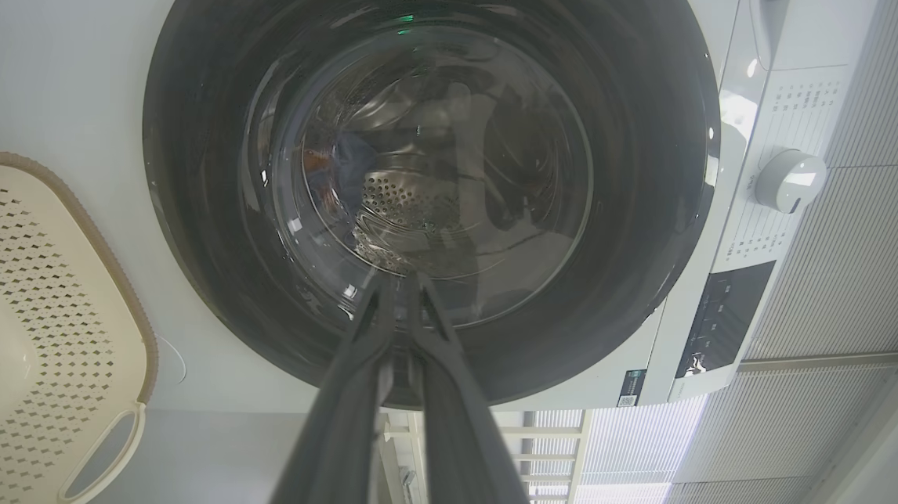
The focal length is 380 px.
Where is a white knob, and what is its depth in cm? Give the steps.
Position in the image: (791, 178)
Edge pixels: (780, 211), (801, 152)
Size in the image = √((801 - 780)² + (211 - 152)²) = 63 px
Real size ≈ 5.4 cm
Depth = focal length × real size / size in the image = 380 × 5.4 / 63 = 32.6 cm
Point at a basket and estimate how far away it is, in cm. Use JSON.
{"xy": [32, 342], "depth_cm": 41.7}
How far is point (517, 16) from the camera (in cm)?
29.8
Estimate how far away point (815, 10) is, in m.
0.275
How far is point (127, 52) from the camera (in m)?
0.333
